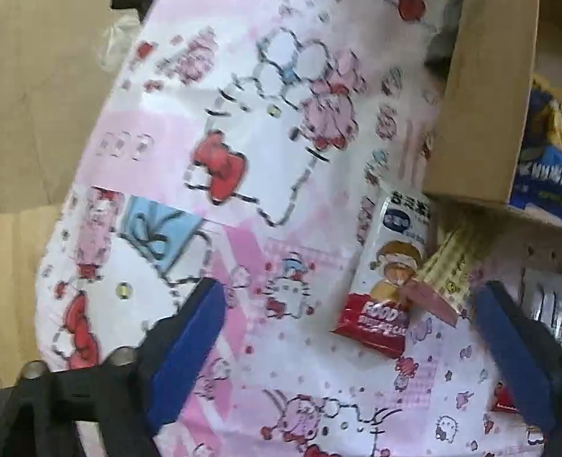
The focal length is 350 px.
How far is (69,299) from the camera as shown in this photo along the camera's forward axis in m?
0.20

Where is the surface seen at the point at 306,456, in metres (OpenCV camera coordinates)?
(0.008, 0.133, 0.175)

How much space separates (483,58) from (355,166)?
101 mm

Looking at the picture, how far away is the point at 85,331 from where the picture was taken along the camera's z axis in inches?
7.59

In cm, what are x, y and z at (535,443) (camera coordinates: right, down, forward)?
(17.4, 17.0, 17.6)

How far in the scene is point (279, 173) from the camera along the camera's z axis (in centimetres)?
20.7

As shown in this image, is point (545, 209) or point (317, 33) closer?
point (545, 209)

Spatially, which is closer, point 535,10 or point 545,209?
point 535,10

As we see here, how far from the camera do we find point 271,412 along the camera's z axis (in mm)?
183

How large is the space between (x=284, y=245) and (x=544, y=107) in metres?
0.19

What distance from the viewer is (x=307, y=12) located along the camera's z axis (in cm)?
23.4

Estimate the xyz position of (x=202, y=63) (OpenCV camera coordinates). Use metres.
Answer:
(-0.060, -0.115, 0.230)

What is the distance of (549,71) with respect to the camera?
7.61 inches

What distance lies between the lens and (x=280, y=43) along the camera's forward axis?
0.23 metres

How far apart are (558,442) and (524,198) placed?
0.585ft

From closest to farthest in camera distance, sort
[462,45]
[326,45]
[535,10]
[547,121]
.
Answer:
[535,10]
[547,121]
[462,45]
[326,45]

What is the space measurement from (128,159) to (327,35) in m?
0.17

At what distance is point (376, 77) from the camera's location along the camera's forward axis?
0.742 feet

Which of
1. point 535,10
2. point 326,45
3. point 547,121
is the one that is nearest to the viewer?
point 535,10

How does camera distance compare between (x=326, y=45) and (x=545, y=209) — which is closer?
(x=545, y=209)

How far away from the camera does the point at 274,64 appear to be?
0.737 feet

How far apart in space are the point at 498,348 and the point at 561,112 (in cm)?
19.8

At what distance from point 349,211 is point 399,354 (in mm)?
89
